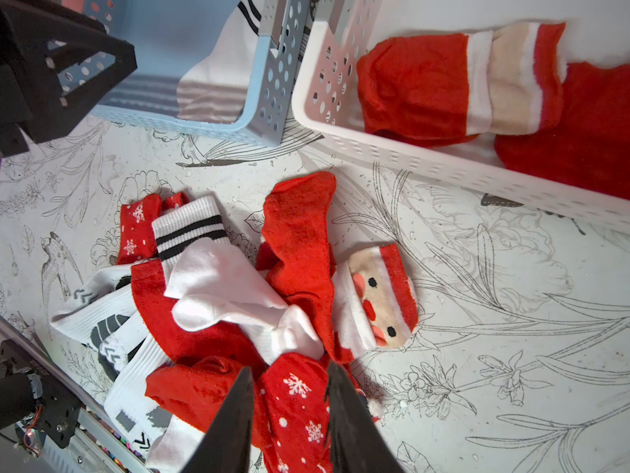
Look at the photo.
excess range of the surface at 477,156 relative to the surface at 335,380	0.138 m.
excess range of the surface at 176,194 relative to the surface at 360,201	0.044 m.
excess range of the surface at 128,358 relative to the surface at 210,254	0.053 m.
lens-to-surface at 601,180 distance	0.194 m.
3D dist the surface at 601,180 to the surface at 210,254	0.288 m.
range the surface at 176,194 to the surface at 360,201	0.210 m.
